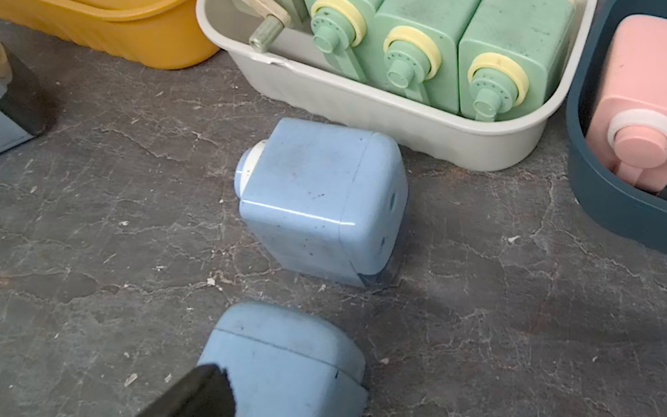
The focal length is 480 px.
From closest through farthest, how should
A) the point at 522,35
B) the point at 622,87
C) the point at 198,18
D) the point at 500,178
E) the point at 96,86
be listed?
the point at 622,87, the point at 522,35, the point at 500,178, the point at 198,18, the point at 96,86

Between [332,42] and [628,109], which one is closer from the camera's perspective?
[628,109]

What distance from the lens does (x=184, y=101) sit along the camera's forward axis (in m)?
0.380

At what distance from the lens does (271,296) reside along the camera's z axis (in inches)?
11.79

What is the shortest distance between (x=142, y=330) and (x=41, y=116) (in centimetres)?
17.5

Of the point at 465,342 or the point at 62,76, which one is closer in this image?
the point at 465,342

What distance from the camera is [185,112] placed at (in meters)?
0.375

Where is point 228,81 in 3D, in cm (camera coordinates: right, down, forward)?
(-7.4, -9.0, 38.0)

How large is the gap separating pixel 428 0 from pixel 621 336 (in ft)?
0.677

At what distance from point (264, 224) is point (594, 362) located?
179 mm

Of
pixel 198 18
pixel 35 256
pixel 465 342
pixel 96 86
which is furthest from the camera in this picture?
pixel 96 86

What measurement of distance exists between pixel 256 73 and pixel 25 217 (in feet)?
0.539

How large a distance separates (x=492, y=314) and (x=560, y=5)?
0.168 meters

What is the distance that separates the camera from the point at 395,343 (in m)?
0.270

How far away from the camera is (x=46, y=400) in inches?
12.03

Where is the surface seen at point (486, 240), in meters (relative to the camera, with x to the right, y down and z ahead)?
(0.092, 0.018, 0.280)

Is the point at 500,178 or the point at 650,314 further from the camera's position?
the point at 500,178

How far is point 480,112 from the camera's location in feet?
0.833

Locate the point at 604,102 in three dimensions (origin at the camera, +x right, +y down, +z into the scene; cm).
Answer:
(13.8, -4.9, 21.7)

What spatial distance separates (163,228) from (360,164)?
0.158m

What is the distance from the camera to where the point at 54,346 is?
0.318 meters

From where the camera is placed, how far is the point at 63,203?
36.1 centimetres

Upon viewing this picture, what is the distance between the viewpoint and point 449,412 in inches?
9.81
